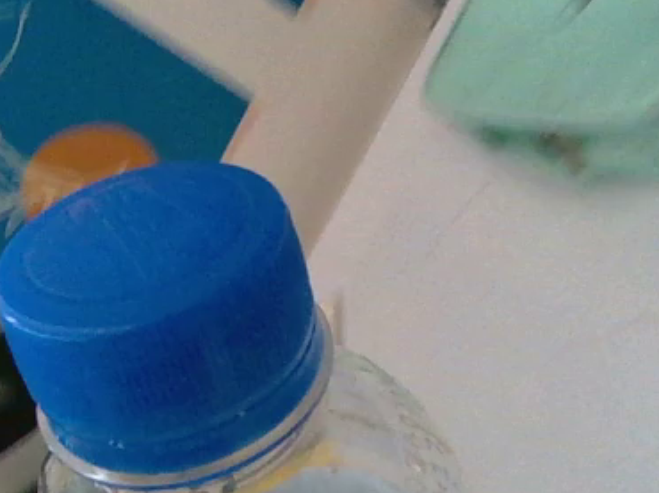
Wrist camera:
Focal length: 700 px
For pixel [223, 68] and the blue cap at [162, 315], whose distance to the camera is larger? pixel [223, 68]
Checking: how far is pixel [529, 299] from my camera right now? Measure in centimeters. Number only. 57.3
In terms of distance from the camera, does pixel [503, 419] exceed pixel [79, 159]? no
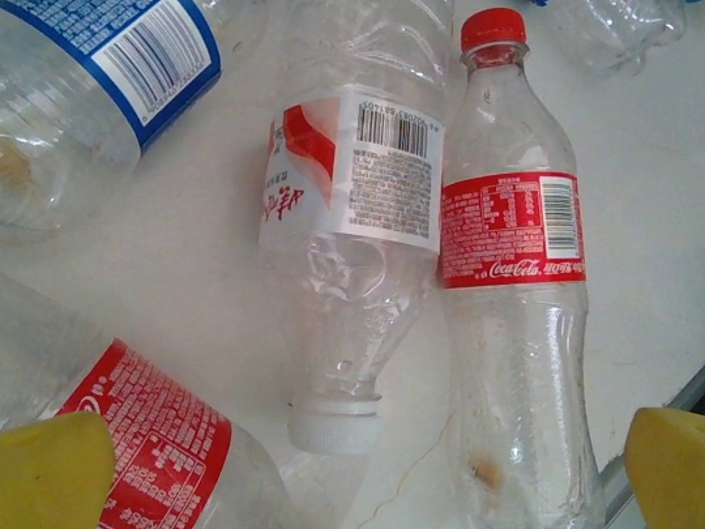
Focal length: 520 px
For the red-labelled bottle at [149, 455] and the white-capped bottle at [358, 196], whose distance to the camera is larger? white-capped bottle
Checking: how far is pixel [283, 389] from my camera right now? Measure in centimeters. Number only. 21.0
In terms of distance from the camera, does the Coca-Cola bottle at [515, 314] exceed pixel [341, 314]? yes
